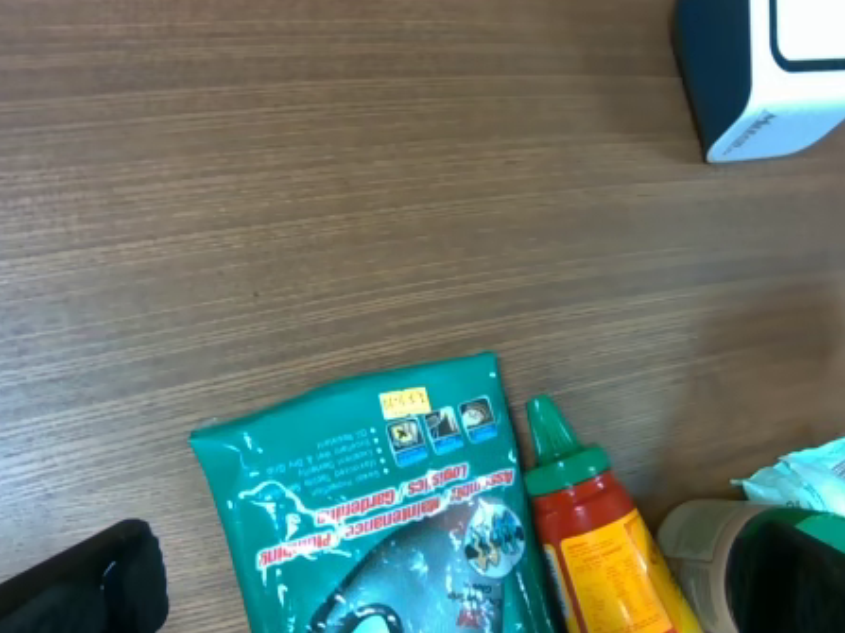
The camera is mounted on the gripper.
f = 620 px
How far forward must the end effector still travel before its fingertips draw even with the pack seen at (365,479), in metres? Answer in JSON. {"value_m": 0.138}
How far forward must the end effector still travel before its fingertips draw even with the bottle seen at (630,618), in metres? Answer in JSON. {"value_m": 0.106}
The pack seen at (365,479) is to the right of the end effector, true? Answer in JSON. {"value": false}
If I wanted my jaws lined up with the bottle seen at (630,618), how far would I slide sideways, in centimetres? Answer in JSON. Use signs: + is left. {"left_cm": -7.3}
